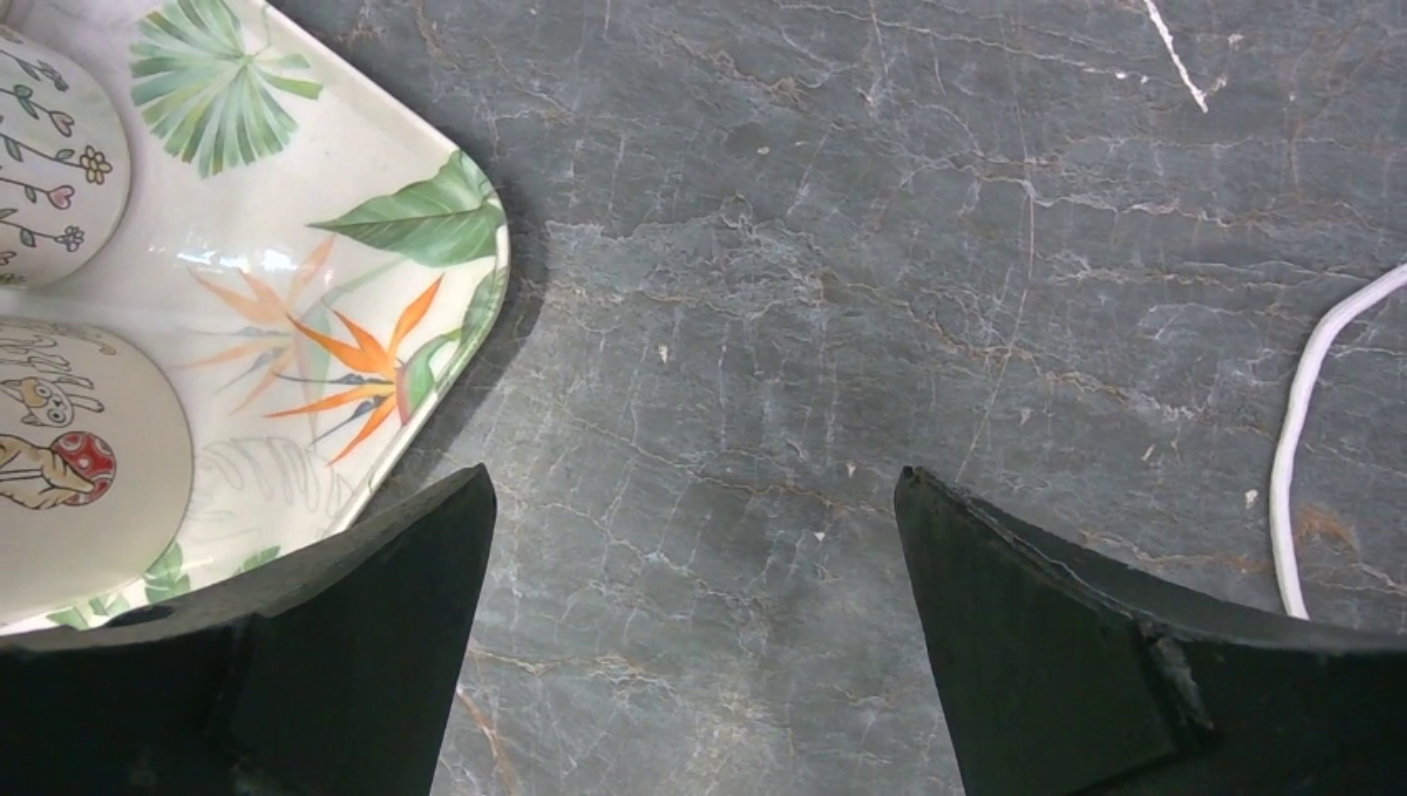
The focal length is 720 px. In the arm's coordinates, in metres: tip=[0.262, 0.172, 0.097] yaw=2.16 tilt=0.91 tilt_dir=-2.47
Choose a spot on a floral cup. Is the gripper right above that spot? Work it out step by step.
Floral cup: pixel (65, 161)
Spot straight below the gripper: (724, 456)
Offset right in the picture ~ -0.209 m
Offset up in the picture ~ 0.094 m
Picture right, in the arm's axes = (cos(yaw), sin(yaw)) = (cos(2.16), sin(2.16)) = (-0.556, 0.831)
Picture up, in the arm's axes = (-sin(yaw), cos(yaw)) = (-0.831, -0.556)
Move = offset right * picture right + offset up * picture up = -0.209 * (-0.556, 0.831) + 0.094 * (-0.831, -0.556) = (0.038, -0.226) m
Target = tip + move = (0.262, 0.172) + (0.038, -0.226) = (0.300, -0.054) m
Length of the move = sqrt(0.038**2 + (-0.226)**2) = 0.229 m
Lined up (within 0.02 m)? 0.229 >= 0.02, so no
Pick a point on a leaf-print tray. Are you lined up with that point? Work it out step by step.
Leaf-print tray: pixel (296, 272)
Spot straight below the gripper: (724, 456)
Offset right in the picture ~ -0.151 m
Offset up in the picture ~ 0.064 m
Picture right, in the arm's axes = (cos(yaw), sin(yaw)) = (cos(2.16), sin(2.16)) = (-0.556, 0.831)
Picture up, in the arm's axes = (-sin(yaw), cos(yaw)) = (-0.831, -0.556)
Move = offset right * picture right + offset up * picture up = -0.151 * (-0.556, 0.831) + 0.064 * (-0.831, -0.556) = (0.031, -0.161) m
Target = tip + move = (0.262, 0.172) + (0.031, -0.161) = (0.293, 0.011) m
Length of the move = sqrt(0.031**2 + (-0.161)**2) = 0.164 m
Lined up (within 0.02 m)? 0.164 >= 0.02, so no
